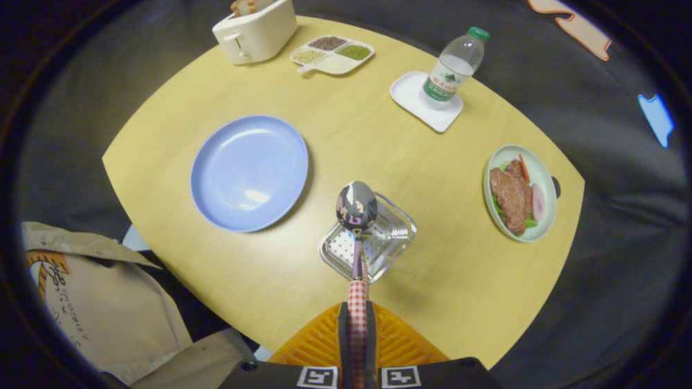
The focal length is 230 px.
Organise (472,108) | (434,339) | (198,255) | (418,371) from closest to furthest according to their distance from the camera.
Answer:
(418,371), (434,339), (198,255), (472,108)

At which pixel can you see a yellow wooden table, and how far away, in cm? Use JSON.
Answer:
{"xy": [299, 291], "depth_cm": 32.1}

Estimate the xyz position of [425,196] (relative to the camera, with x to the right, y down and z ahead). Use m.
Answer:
(0.130, 0.002, 0.357)

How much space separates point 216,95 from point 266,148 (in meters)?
0.24

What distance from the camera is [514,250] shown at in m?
0.33

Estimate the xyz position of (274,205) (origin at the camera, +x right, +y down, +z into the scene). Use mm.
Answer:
(-112, 18, 344)

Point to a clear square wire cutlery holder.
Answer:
(374, 241)

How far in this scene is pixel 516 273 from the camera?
315mm

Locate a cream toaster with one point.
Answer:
[255,28]

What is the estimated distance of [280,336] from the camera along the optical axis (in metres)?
0.30

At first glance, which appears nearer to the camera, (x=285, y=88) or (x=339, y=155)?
(x=339, y=155)

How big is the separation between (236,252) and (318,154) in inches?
9.15

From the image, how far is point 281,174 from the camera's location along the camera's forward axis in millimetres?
360

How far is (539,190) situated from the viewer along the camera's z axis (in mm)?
322

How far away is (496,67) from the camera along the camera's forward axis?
393mm

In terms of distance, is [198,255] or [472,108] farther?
[472,108]

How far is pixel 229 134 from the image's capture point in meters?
0.36

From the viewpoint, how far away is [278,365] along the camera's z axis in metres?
0.06

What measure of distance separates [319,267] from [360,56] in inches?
19.67

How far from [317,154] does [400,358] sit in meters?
0.35

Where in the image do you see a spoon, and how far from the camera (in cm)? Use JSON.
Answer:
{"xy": [356, 207], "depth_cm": 20.3}
